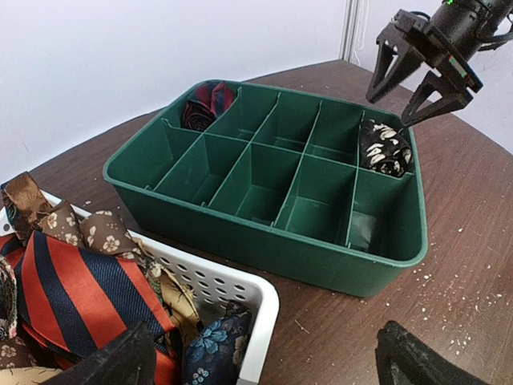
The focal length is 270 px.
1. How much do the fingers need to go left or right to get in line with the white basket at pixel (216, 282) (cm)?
left 3.4
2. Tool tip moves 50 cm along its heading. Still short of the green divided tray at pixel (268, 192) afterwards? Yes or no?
no
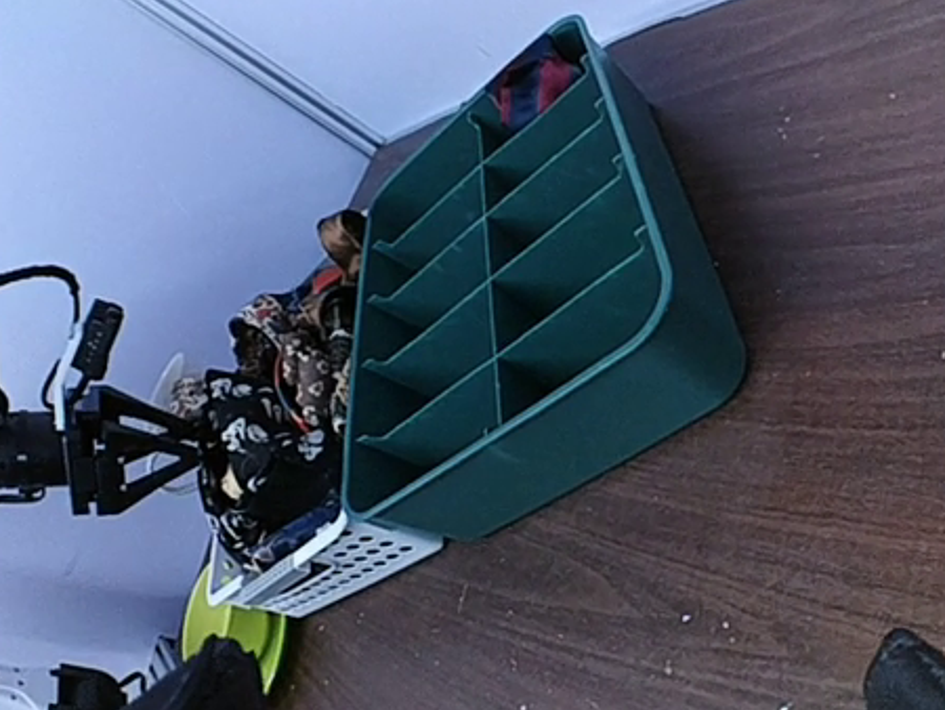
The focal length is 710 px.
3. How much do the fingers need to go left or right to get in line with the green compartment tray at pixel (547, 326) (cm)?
left 0.4
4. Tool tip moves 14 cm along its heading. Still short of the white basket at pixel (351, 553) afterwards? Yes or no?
yes
